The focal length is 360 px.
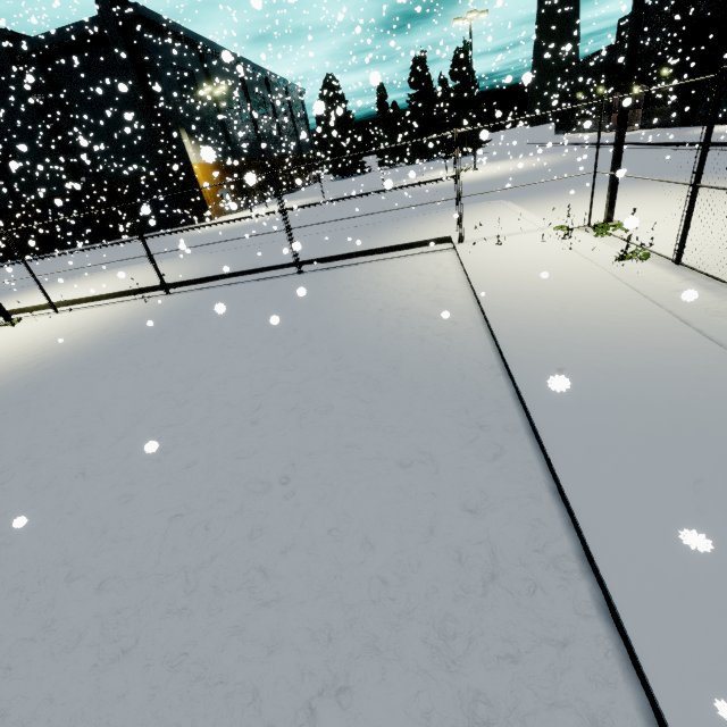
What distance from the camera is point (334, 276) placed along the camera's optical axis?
11.0 meters

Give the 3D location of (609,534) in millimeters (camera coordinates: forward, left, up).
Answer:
(2803, -1896, -1318)

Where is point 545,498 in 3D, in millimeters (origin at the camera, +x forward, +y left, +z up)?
(3322, -1666, -1230)

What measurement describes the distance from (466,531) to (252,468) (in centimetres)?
255

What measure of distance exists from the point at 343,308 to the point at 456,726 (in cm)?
732

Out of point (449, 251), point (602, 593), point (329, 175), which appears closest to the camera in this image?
point (602, 593)

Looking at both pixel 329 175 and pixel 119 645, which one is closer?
pixel 119 645

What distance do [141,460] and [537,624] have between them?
491 cm

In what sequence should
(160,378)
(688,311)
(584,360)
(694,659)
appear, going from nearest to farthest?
(694,659)
(584,360)
(688,311)
(160,378)

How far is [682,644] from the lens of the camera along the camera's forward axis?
2.17 metres

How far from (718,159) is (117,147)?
43.3m

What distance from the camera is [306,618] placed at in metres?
2.83

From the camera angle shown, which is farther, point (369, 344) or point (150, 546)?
point (369, 344)

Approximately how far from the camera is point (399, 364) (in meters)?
5.87

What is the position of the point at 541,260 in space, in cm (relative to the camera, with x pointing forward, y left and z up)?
(835, -408, 236)

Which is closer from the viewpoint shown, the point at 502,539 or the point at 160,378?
the point at 502,539

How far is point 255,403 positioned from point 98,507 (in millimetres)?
2258

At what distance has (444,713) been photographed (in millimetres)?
2209

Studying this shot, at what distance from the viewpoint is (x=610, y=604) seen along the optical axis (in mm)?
2477

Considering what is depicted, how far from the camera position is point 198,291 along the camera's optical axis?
12.6 meters

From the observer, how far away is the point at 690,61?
1090 inches

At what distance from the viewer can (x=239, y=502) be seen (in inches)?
157

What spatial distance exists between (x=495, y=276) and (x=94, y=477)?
8014 millimetres
